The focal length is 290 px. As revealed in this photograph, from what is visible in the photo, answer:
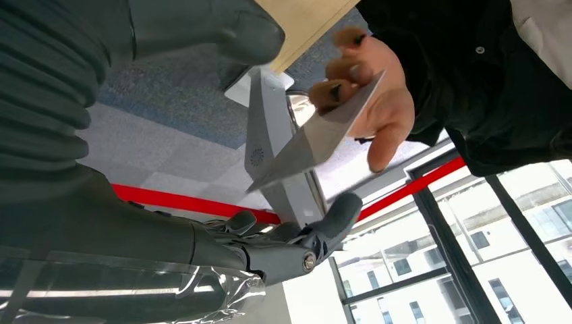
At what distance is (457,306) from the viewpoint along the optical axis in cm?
321.0

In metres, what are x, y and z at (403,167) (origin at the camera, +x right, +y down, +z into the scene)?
(1.508, 0.015, 3.687)

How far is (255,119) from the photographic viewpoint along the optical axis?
61.30 inches

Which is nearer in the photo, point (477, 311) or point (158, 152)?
point (158, 152)

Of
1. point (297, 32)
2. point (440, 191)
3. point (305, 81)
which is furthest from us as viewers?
point (440, 191)

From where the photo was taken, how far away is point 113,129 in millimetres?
1855

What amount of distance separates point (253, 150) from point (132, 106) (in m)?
0.827

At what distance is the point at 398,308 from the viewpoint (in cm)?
363.4

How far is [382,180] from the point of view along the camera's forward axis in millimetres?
3856

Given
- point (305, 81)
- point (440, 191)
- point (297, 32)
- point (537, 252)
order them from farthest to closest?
point (440, 191) → point (537, 252) → point (305, 81) → point (297, 32)

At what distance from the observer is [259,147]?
148.3 cm

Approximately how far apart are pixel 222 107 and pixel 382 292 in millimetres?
3272

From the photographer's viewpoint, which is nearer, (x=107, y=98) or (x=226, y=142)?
(x=107, y=98)

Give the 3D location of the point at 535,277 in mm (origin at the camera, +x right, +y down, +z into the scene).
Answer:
(2405, 1076, 2765)

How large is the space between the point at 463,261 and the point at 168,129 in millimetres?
3199

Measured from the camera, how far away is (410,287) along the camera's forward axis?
359.8 centimetres

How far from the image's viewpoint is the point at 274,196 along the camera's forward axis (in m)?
1.323

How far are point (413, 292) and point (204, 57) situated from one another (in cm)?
356.4

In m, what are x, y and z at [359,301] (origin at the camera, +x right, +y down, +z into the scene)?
(1.032, 1.873, 3.993)

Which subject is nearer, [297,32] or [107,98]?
[297,32]

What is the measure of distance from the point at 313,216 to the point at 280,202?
0.179 m

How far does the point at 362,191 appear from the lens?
4009 mm

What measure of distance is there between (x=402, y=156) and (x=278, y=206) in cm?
264.5
